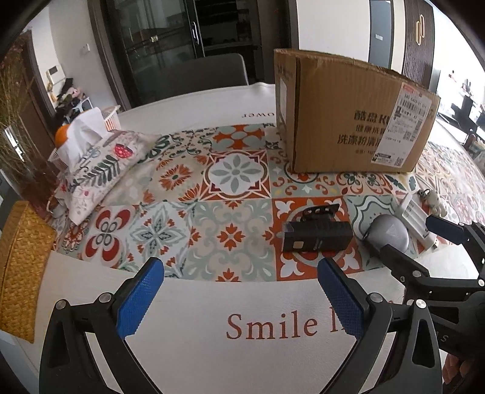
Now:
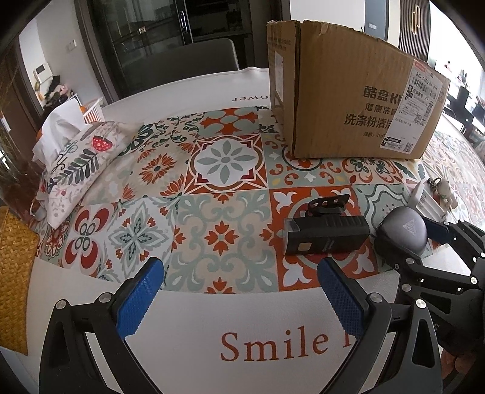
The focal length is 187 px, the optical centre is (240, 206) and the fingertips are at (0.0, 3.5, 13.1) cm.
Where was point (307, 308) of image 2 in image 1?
[299, 296]
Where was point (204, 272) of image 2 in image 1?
[215, 264]
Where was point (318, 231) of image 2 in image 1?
[309, 233]
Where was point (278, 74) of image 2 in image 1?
[282, 98]
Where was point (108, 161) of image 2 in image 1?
[127, 167]
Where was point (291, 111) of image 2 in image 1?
[292, 133]
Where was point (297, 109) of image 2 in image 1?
[297, 132]
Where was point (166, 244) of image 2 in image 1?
[184, 241]
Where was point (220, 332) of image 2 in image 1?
[227, 314]
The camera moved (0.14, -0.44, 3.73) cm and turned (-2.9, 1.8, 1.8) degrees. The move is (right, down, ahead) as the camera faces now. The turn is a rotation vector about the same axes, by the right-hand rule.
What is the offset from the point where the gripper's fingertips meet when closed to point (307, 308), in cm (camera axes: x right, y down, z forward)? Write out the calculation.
In image 1: (299, 296)
Lens distortion: too large to triangulate
Depth by eye ≈ 12.2 cm
Right of the camera ≈ 5.2 cm
Down from the camera ≈ 7.9 cm
From the fingertips = (right, down, depth) − fingertips = (5.2, 7.9, 12.2) − (0.0, 3.5, 13.1) = (5.2, 4.4, -0.9) cm
Would closing now pinch that exact spot? no
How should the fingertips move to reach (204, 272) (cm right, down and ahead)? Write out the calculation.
In image 1: (215, 264)
Lens distortion: small
Without the rotation = (215, 264) rotated by (2.9, -1.8, -1.8) degrees = (211, 255)
Parallax in y = 255 − 272 = -17 px
Pixels from centre = 255 − 206 = 49 px
Depth = (focal length × move down − pixels from centre × move ahead) / parallax = (187 × (-0.44) − 49 × 3.73) / (-17) = (-82.28 − 182.77) / (-17) = -265.05 / (-17) = 15.6 cm
Right of the camera ≈ -3.2 cm
Down from the camera ≈ 5.9 cm
From the fingertips = (right, down, depth) − fingertips = (-3.2, 5.9, 15.6) − (0.0, 3.5, 13.1) = (-3.2, 2.4, 2.5) cm
Would closing now pinch that exact spot? no
